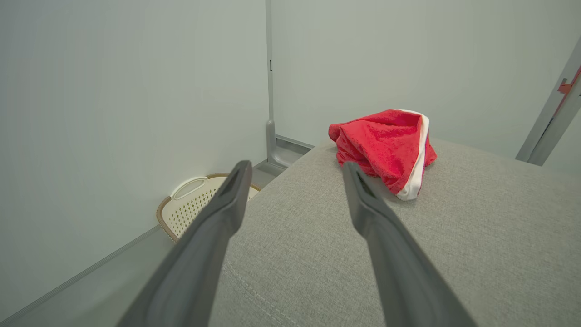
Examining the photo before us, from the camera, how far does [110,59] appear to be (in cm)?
41.3

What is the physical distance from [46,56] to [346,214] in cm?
53.5

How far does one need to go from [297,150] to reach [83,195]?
0.816 m

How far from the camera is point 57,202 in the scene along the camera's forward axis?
1.349ft

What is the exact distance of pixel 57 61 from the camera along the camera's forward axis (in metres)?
0.352

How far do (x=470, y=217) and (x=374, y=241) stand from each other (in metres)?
0.291

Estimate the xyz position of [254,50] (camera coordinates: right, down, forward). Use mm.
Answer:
(-109, -327, 680)

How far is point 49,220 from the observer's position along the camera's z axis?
0.408 m

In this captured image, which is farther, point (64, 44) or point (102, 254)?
point (102, 254)

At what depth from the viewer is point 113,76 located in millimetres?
424

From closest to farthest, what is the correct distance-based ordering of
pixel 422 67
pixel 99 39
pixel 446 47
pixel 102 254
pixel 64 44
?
1. pixel 64 44
2. pixel 99 39
3. pixel 102 254
4. pixel 446 47
5. pixel 422 67

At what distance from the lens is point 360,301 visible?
206 mm

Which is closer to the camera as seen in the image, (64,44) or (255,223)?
(255,223)

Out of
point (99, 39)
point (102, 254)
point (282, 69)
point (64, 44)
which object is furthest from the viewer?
point (282, 69)

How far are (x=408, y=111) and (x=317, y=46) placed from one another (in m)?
0.628

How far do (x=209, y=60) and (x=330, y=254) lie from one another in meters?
0.551

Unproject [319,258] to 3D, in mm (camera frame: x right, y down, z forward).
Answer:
(32, 111, 240)

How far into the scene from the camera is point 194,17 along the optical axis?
0.509 metres

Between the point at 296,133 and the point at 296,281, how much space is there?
34.69 inches

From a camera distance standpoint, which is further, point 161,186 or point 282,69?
point 282,69

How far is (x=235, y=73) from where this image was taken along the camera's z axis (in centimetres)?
65.0

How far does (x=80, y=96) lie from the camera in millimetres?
393

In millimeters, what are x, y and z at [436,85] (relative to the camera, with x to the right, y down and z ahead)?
(469, -226, 699)
